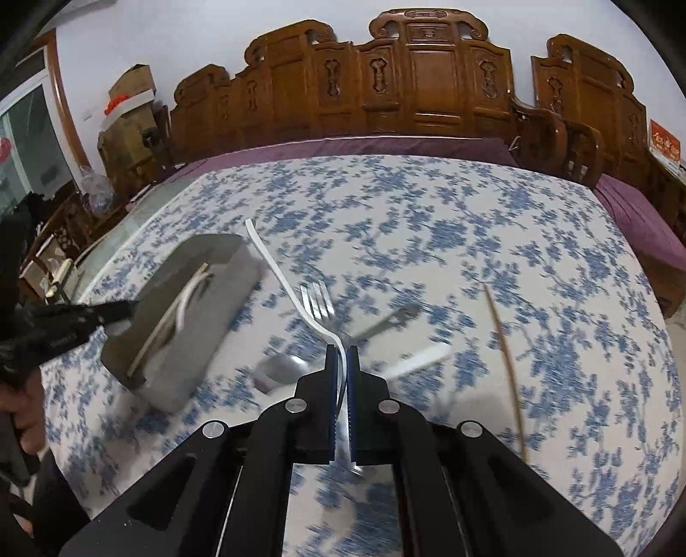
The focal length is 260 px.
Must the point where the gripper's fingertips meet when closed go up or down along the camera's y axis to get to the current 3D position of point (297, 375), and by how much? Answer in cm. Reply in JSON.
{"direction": "down", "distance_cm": 3.7}

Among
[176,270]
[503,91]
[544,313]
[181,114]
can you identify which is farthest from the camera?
[181,114]

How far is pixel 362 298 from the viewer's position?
26.3cm

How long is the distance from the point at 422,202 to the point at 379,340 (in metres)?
0.244

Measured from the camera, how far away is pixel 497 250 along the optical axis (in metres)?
0.278

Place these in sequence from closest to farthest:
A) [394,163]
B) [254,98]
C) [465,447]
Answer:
1. [465,447]
2. [394,163]
3. [254,98]

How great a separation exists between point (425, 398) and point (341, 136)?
121.8 cm

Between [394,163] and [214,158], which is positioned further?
[214,158]

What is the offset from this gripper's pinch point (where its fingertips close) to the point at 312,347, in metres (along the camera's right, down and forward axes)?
(-0.027, 0.016, 0.103)

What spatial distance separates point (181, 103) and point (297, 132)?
1033 millimetres

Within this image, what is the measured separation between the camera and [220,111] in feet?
3.983

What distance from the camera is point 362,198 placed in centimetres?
40.1

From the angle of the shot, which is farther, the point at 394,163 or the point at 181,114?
the point at 181,114

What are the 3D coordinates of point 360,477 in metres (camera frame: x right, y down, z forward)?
(0.013, 0.132, 0.151)

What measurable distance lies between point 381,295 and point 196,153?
5.978ft

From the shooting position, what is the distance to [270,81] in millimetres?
1032

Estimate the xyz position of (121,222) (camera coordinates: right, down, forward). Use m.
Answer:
(-0.774, -0.235, 0.663)

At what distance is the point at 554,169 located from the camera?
0.435m

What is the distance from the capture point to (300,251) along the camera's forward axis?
1.087 feet

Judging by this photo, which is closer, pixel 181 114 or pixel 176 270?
pixel 176 270

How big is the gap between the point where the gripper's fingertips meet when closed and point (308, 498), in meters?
0.116

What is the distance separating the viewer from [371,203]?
1.271ft

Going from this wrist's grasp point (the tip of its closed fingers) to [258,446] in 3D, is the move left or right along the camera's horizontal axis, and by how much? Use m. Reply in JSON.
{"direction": "left", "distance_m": 0.023}

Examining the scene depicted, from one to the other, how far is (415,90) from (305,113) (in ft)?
1.780

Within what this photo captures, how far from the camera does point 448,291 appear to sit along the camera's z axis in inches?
9.85

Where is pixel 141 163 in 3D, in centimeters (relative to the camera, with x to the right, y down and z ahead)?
(-136.2, -85.4, 126.0)

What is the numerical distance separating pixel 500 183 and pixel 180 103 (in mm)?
1988
